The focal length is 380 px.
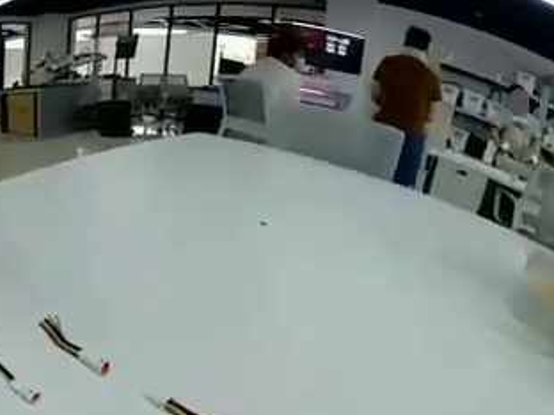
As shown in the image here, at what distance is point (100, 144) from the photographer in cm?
401.4

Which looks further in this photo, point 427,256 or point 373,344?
point 427,256

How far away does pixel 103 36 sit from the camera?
5.68 metres

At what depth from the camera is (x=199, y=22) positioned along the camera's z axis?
18.472 feet

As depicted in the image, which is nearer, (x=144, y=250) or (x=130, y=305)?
(x=130, y=305)

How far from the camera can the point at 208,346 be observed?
0.29 meters

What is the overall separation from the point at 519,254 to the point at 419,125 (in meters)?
1.87

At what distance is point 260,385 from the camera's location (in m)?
0.26

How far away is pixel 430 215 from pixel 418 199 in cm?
11.8

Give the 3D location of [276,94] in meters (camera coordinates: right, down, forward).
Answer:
(0.018, -0.732, 2.367)

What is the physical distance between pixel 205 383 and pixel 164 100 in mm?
5507

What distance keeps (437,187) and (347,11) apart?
12.492 feet

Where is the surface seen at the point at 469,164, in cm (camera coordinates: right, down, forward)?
(161.9, -43.7, 286.0)

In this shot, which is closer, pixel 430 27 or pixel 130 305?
pixel 130 305

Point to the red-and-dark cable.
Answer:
[73,346]

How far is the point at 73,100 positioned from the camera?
174.22 inches

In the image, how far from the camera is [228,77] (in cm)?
254.3

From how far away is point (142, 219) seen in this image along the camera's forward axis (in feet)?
1.68
